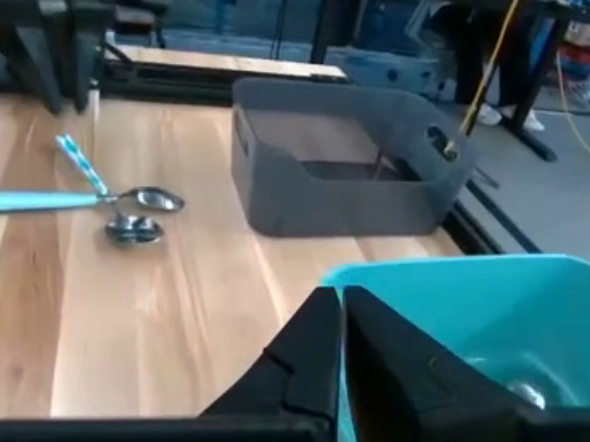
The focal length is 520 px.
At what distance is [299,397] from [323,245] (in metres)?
0.36

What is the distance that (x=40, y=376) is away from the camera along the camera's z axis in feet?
0.91

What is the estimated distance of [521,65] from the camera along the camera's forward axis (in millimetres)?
3079

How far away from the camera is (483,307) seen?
1.059ft

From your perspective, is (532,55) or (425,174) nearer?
(425,174)

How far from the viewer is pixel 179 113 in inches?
22.64

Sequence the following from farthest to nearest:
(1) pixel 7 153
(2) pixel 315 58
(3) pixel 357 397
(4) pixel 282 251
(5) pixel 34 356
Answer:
(2) pixel 315 58 > (1) pixel 7 153 > (4) pixel 282 251 > (5) pixel 34 356 > (3) pixel 357 397

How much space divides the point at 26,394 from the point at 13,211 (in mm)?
167

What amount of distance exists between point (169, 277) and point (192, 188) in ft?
0.38

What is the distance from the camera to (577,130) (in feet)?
11.26

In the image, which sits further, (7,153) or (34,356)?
(7,153)

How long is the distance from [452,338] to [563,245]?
83.99 inches

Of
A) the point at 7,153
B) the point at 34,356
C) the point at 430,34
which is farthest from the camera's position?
the point at 430,34

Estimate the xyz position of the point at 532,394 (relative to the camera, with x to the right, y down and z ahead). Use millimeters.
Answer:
(146, 106, 319)

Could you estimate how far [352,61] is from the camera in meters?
3.42

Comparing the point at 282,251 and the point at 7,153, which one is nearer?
the point at 282,251

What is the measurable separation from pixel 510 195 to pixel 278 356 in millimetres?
2624

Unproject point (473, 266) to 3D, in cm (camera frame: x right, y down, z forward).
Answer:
(10.4, 2.6, 30.5)

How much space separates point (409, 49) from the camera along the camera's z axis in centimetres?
356.9

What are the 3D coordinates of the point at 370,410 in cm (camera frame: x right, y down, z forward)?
(1.1, 2.9, 7.9)

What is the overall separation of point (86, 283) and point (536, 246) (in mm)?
2092

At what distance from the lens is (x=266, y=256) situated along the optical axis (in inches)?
15.69

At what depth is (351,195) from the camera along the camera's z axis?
412mm
